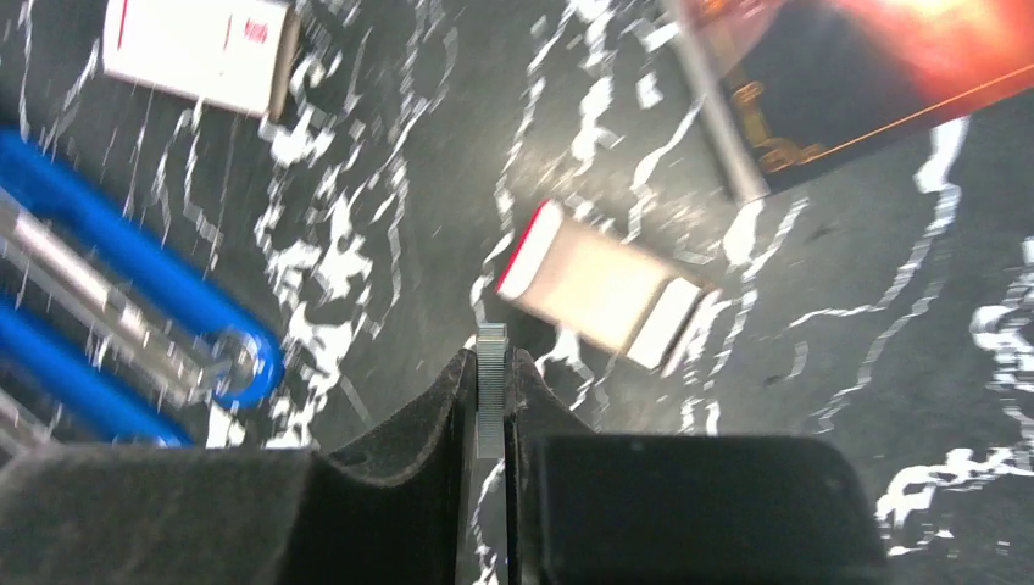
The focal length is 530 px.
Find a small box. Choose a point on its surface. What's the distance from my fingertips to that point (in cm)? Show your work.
Where the fingertips would meet: at (489, 360), depth ≈ 14.9 cm
Small box: at (206, 49), depth ≈ 20.0 cm
Forward = object depth - fingertip depth = 20.0 - 14.9 = 5.1 cm
Right of the fingertips ≈ -11.1 cm
Down from the fingertips ≈ -11.3 cm
Distance = √(forward² + right² + down²) = √(5.1² + (-11.1)² + (-11.3)²) = 16.6 cm
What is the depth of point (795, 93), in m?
0.179
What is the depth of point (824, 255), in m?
0.201
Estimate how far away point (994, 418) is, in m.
0.203
